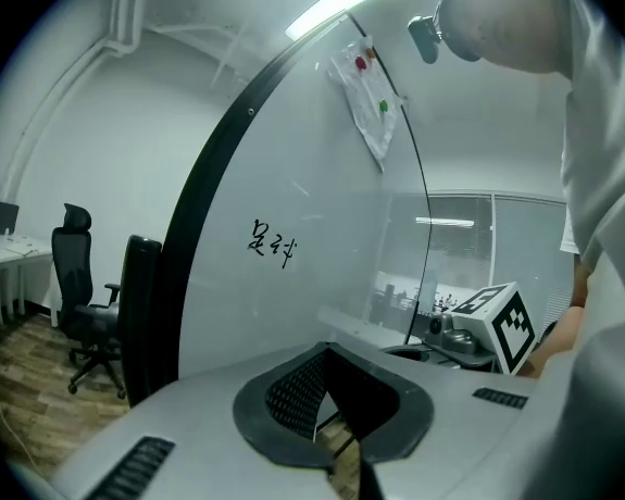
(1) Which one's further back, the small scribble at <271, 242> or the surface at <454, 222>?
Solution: the surface at <454, 222>
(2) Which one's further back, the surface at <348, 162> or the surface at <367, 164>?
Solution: the surface at <367, 164>
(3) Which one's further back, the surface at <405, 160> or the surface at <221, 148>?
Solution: the surface at <405, 160>
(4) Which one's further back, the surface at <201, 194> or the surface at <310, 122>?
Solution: the surface at <310, 122>
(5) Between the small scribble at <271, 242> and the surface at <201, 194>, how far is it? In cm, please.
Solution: 6.5cm
